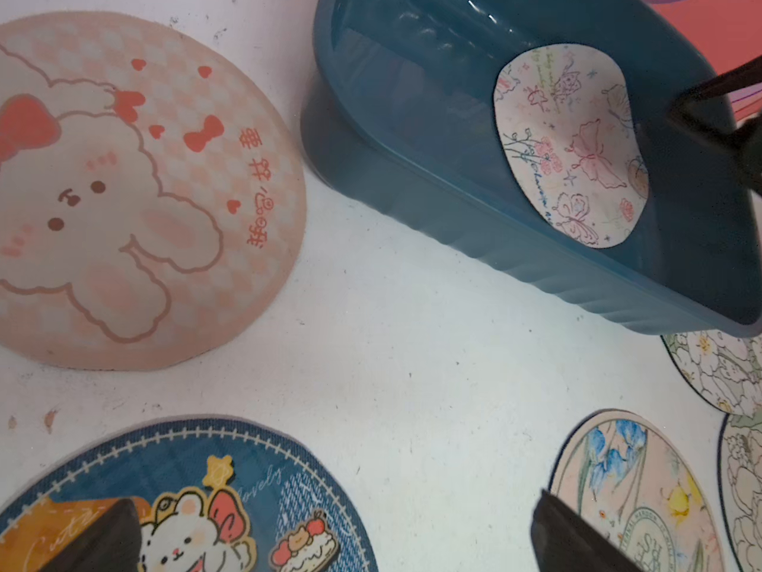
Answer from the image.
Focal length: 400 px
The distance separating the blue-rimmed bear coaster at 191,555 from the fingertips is 106 millimeters.
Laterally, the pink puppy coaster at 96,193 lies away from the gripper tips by 110 millimeters left.
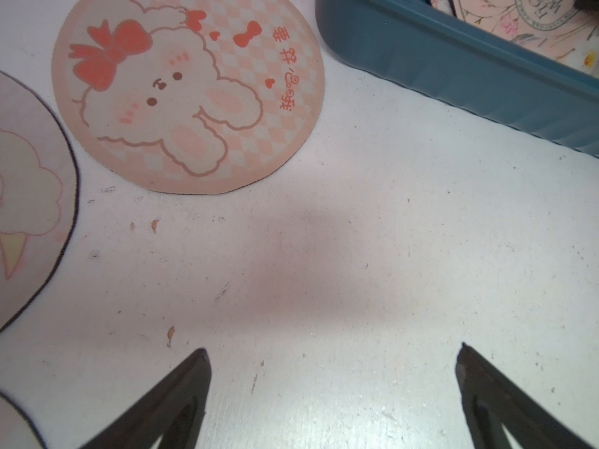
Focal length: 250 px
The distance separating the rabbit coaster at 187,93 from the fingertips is 186 millimeters.
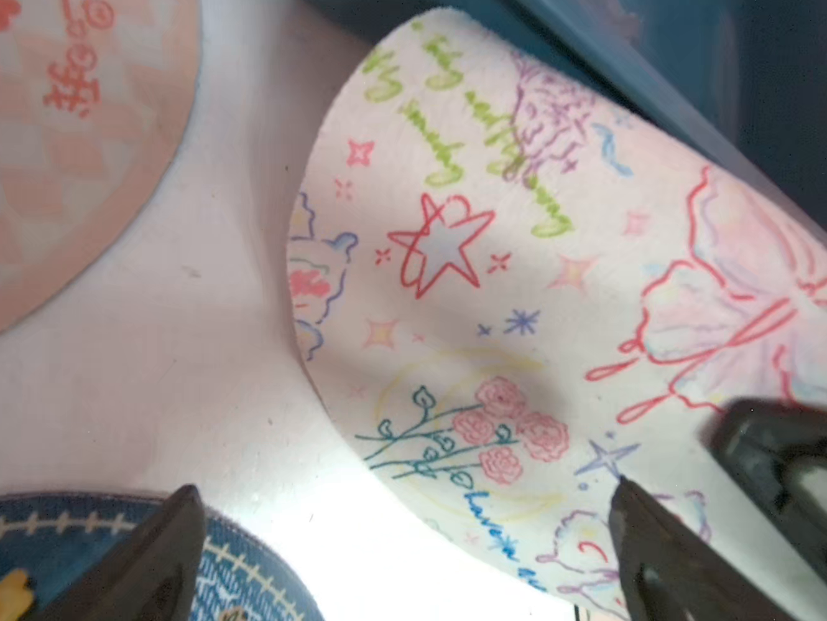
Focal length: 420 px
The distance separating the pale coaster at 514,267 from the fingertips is 58 millimeters.
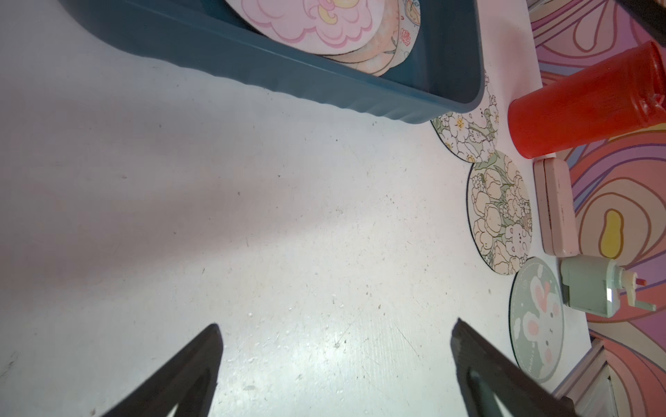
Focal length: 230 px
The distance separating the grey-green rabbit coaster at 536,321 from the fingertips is 443 millimeters.
